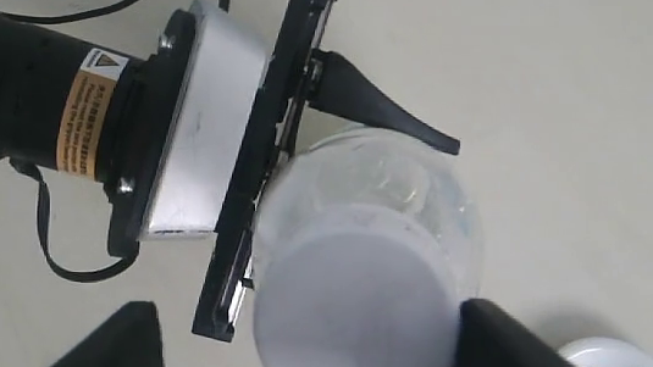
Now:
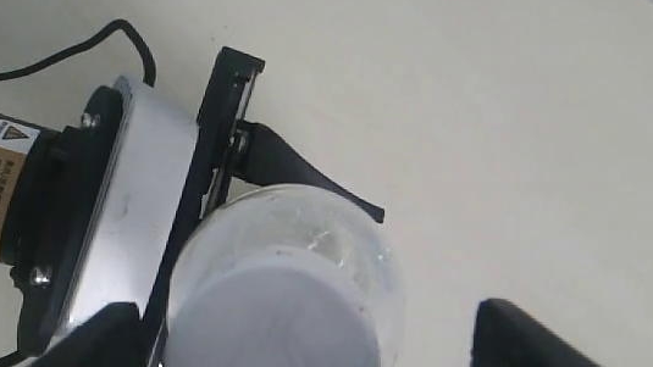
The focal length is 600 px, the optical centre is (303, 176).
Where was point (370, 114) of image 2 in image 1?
[453, 45]
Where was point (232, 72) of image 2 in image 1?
[308, 1]
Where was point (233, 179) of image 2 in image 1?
[306, 107]
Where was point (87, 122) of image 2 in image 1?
[163, 43]
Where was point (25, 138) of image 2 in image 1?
[115, 65]
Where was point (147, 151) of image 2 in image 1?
[217, 72]
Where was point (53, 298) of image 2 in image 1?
[135, 206]
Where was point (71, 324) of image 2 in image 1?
[152, 229]
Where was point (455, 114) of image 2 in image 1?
[545, 44]
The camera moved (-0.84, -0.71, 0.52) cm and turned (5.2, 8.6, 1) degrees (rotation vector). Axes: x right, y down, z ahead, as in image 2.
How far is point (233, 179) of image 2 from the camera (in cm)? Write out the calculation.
Same point in image 1: (306, 107)
Lens distortion: small
With the camera's turn undone = (306, 107) rotated by (-5.2, -8.6, -1) degrees = (215, 162)
Disparity in x = 215 - 233 = -18 px
Pixels from centre = 215 - 303 = -88 px
Depth = (focal length · move right - pixels from centre · move ahead) / disparity = (600 · (-0.84) - (-88) · 0.52) / (-18) = (-504 - (-45.76)) / (-18) = -458.24 / (-18) = 25.5 cm
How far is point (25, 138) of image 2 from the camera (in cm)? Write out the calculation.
Same point in image 1: (115, 65)
Lens distortion: small
With the camera's turn undone = (115, 65) rotated by (-5.2, -8.6, -1) degrees = (12, 120)
Disparity in y = 120 - 138 = -18 px
Pixels from centre = 120 - 176 = -56 px
Depth = (focal length · move down - pixels from centre · move ahead) / disparity = (600 · (-0.71) - (-56) · 0.52) / (-18) = (-426 - (-29.12)) / (-18) = -396.88 / (-18) = 22.0 cm
